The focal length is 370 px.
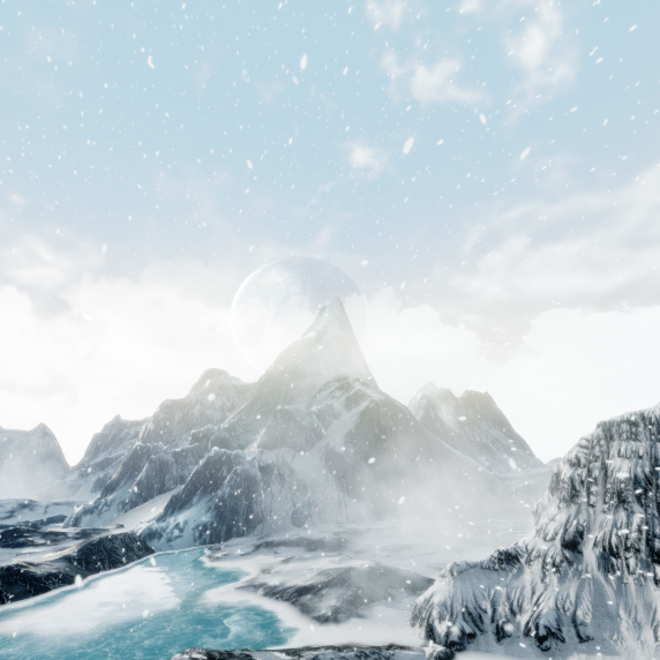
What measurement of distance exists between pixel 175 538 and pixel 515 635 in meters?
19.9

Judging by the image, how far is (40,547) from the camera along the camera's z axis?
20.0m

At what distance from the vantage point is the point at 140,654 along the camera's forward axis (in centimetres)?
832

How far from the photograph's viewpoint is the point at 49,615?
1131cm

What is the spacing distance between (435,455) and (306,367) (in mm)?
26770

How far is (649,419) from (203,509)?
2420 cm

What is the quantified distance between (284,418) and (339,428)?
17.8 feet

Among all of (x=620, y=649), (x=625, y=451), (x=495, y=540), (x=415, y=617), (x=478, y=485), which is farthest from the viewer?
(x=478, y=485)

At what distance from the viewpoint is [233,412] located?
175 feet

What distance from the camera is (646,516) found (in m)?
8.18

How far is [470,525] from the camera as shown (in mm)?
21780

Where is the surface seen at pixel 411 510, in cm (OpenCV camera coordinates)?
(598, 1361, 2683)

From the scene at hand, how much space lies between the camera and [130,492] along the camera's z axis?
33.2 metres

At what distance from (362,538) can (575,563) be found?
1368 cm

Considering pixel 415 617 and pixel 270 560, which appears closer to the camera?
pixel 415 617

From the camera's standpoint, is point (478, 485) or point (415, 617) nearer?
point (415, 617)

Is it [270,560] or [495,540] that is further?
[495,540]

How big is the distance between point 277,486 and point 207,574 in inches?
515

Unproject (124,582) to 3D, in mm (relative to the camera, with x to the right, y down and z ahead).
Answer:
(-8761, 10844, 15058)

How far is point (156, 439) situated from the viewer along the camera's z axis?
77.9 meters

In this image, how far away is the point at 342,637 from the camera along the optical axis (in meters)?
8.20

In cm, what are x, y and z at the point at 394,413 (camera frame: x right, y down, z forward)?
(607, 834, 3506)

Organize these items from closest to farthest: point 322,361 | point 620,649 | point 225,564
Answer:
point 620,649
point 225,564
point 322,361
